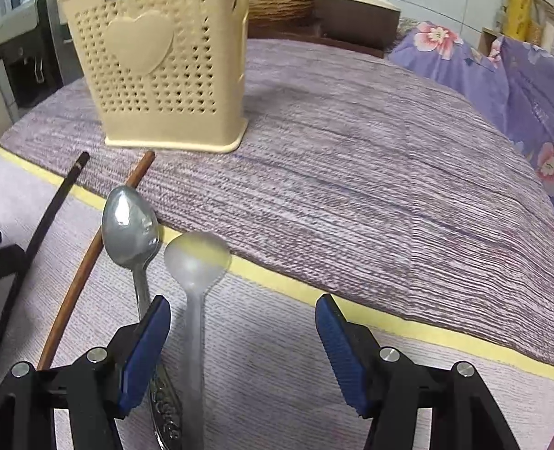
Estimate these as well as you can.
Find a beige perforated utensil holder and give the pixel. Answer: x=160, y=69
is the camera less than 7 centimetres away from point x=149, y=300
Return a boolean. Answer: False
At which pixel can you see a black chopstick, and how far away, in cm? Answer: x=55, y=202, 17 centimetres
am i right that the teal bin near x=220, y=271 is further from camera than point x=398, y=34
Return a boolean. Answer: Not in this picture.
How far is the brown chopstick near x=91, y=262 to point x=84, y=140? Use cm. A rough figure will do. Answer: Roughly 17 centimetres.
Quick one: depth of the shiny metal spoon near x=130, y=225? Use cm. A rough figure will do. Answer: Roughly 14 centimetres.
